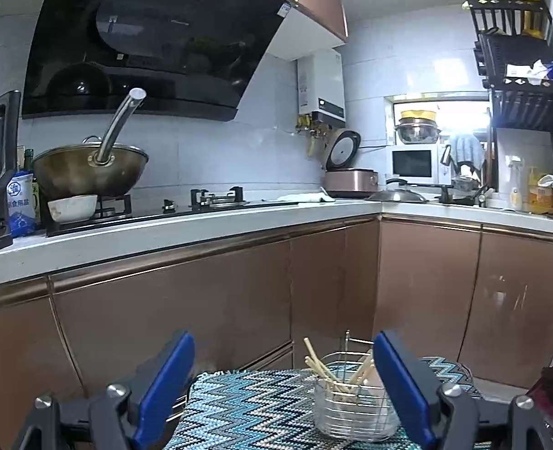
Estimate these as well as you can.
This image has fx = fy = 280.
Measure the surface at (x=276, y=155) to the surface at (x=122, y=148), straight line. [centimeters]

102.0

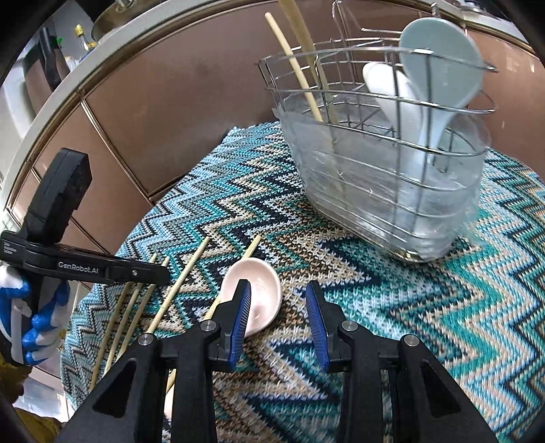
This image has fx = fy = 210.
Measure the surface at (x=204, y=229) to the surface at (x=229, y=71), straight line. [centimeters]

31.3

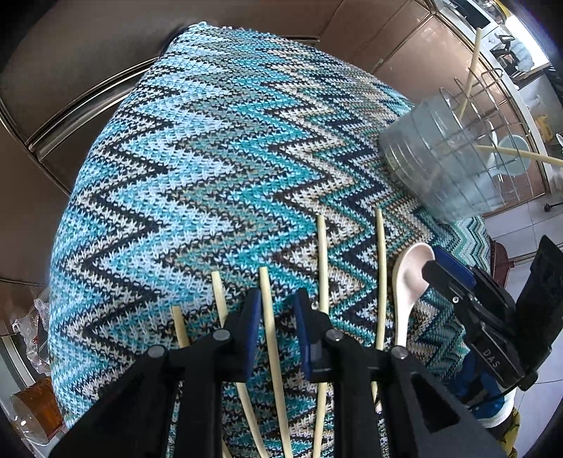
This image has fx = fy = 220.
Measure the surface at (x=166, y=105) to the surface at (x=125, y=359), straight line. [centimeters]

17.7

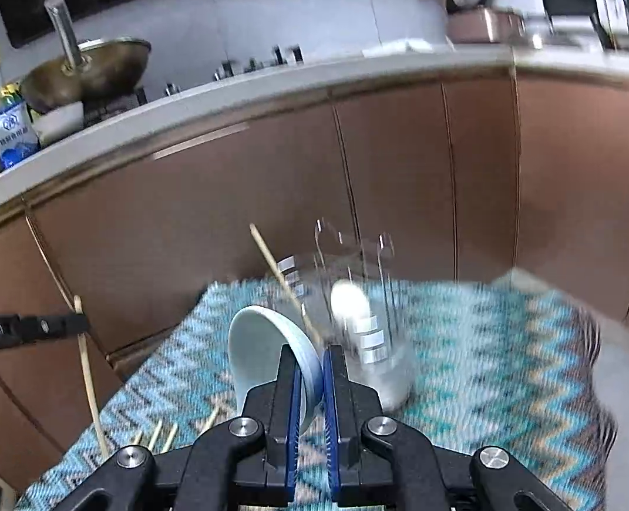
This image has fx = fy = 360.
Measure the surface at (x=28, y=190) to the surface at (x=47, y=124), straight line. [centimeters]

15.3

